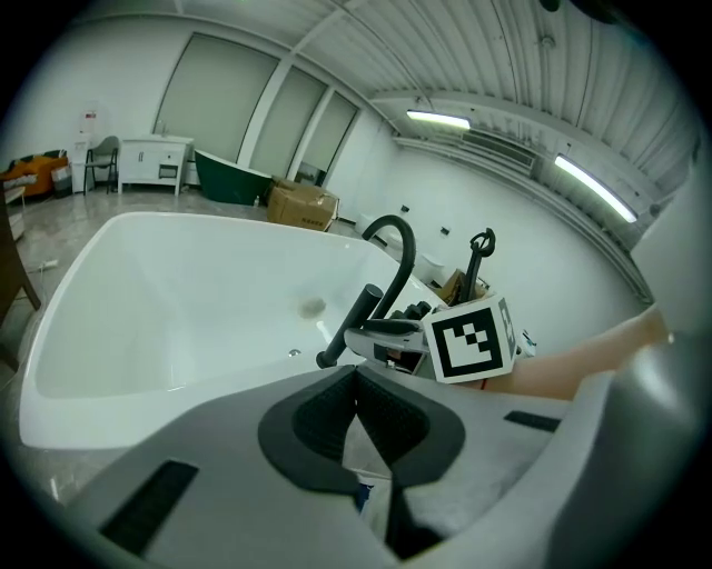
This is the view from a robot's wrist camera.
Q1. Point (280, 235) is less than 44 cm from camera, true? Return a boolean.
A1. false

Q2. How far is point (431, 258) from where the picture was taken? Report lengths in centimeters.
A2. I'd estimate 298.3 cm.

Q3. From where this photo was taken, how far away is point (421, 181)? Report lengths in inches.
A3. Approximately 135.7 in.

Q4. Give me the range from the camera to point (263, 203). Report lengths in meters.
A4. Estimated at 2.504 m.

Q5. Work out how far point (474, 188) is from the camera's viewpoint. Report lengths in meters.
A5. About 2.694 m.

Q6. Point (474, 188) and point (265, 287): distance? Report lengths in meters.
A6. I get 3.943 m.

